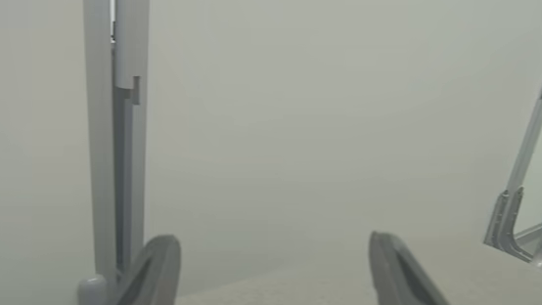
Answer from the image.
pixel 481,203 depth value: 109 centimetres
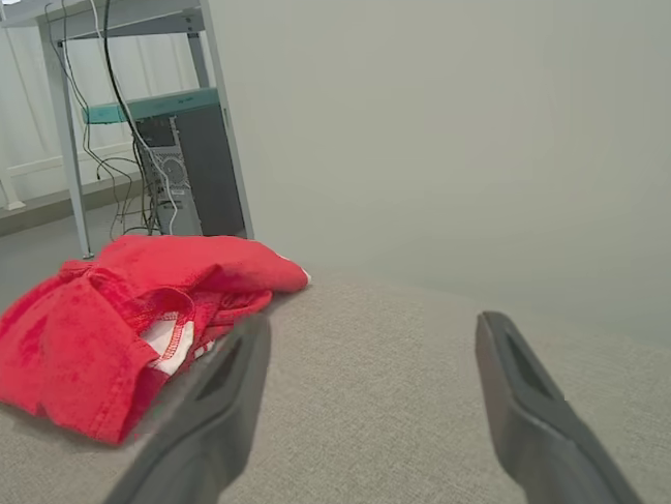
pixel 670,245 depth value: 53 centimetres
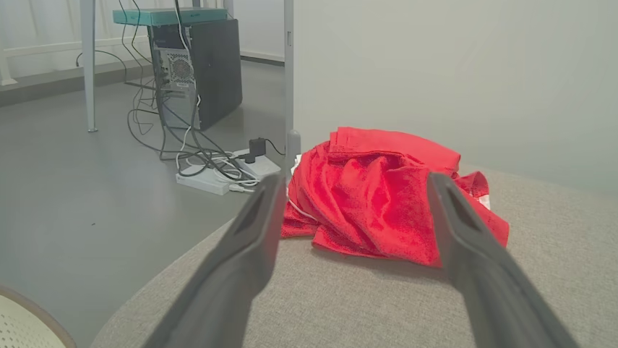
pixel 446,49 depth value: 68 centimetres
